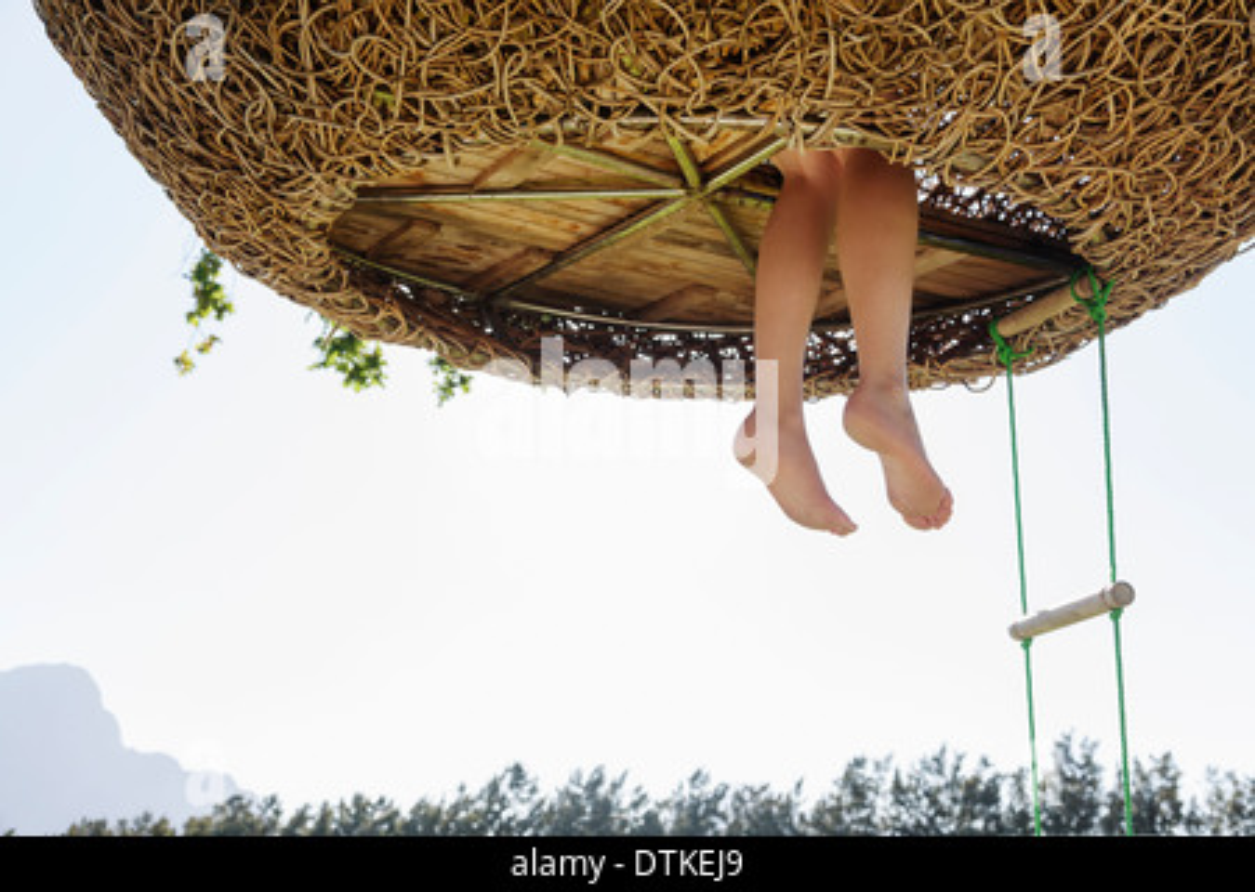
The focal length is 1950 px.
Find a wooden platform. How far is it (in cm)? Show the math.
Location: (645, 232)
Endpoints: (344, 216), (1080, 266)
Size in the image = √((1080 − 344)² + (266 − 216)²) = 738 px
True size ≈ 98.0 cm
Distance = focal length × true size / size in the image = 1950 × 98.0 / 738 = 258.9 cm
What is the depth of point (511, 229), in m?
2.610
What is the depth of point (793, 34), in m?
1.870
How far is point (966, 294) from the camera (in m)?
2.744
